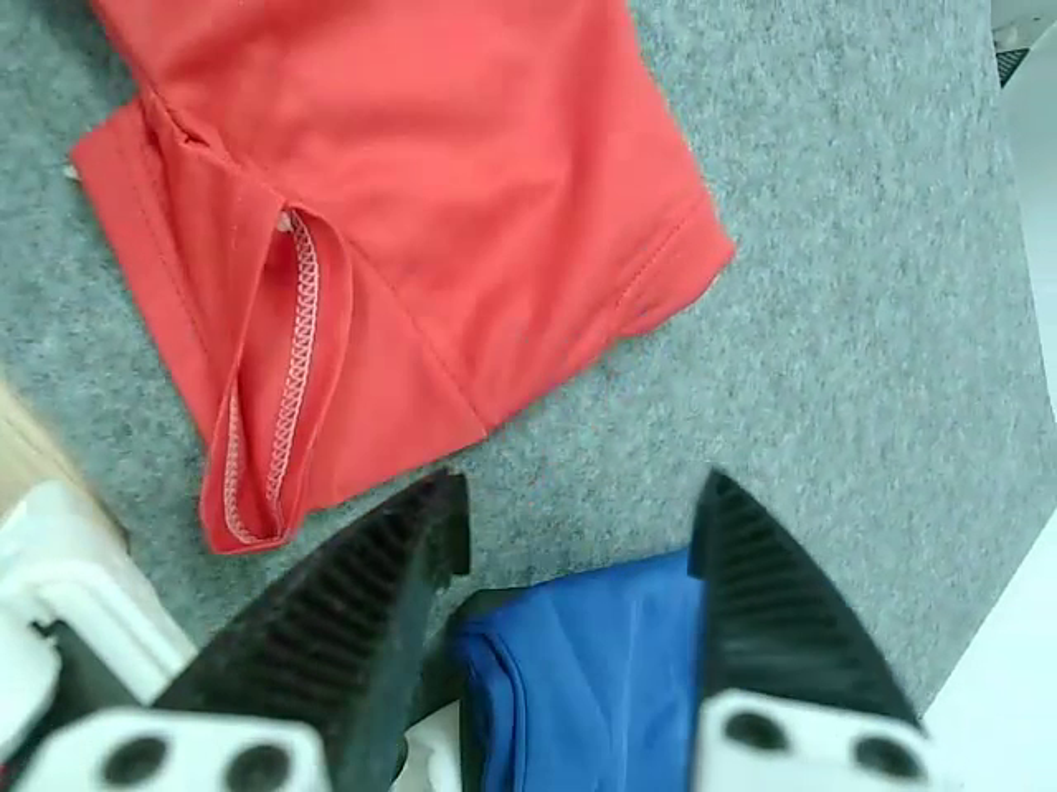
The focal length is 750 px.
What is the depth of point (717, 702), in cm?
8.0
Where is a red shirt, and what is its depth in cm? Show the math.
Pixel: (387, 215)
Endpoints: (132, 291), (664, 104)
Apparent size = sqrt((664 - 132)^2 + (291 - 104)^2) = 564 px
Real size: about 19.5 cm
Distance = focal length * real size / apparent size = 750 * 19.5 / 564 = 25.9 cm
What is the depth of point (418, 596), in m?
0.110
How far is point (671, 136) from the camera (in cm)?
28.8
